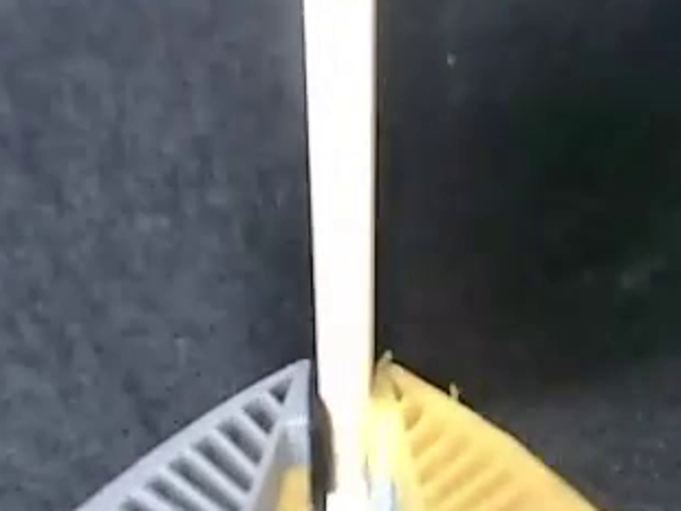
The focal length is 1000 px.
Input: Point <587, 20> — depth? [metres]
Output: 0.097
Input: Can you tell how far point <153, 51> is from the camera? [metres]
Output: 0.099
Input: How far is point <490, 9> from where the picture was taken? [metres]
Output: 0.097
Input: how far away is point <375, 9> from the camera in this shot
[metres]
Output: 0.097
Input: Work out how far point <342, 135> is from the camera's viewpoint. [metres]
Output: 0.101
Input: Camera-to-point <472, 238> range? [metres]
Output: 0.111
Input: How distant is point <318, 69> from point <472, 238>? [metres]
Output: 0.027
